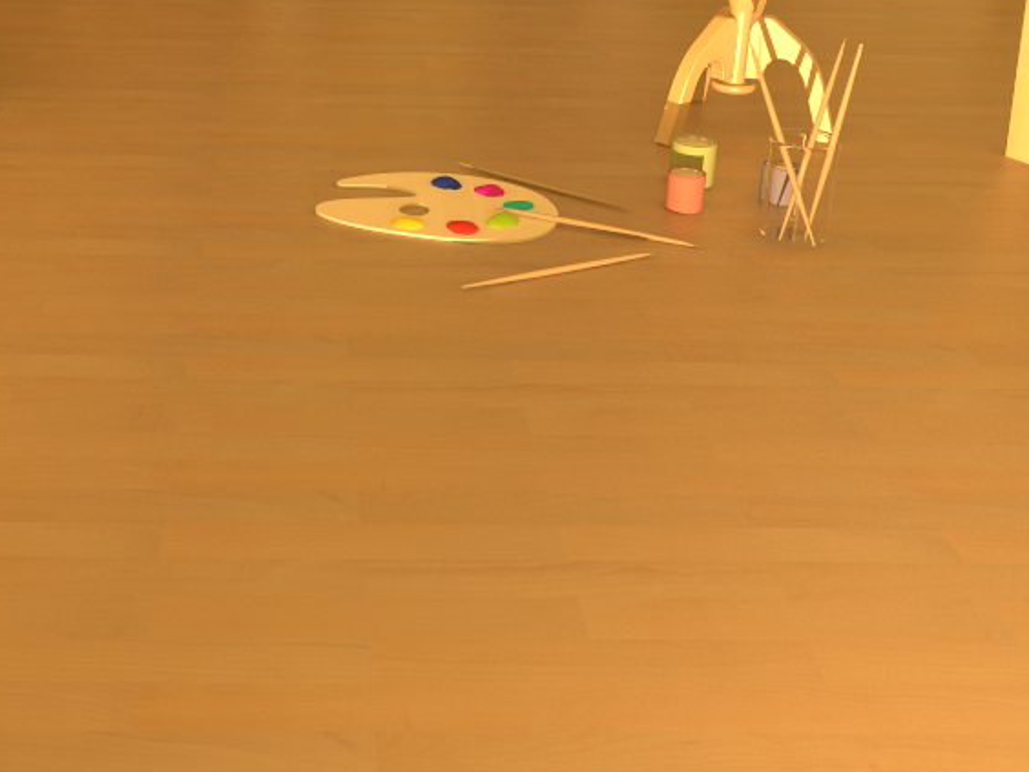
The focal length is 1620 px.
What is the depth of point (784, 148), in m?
2.42
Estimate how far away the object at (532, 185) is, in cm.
262.5
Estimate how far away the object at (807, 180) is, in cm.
242.8
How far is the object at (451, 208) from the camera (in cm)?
253.1
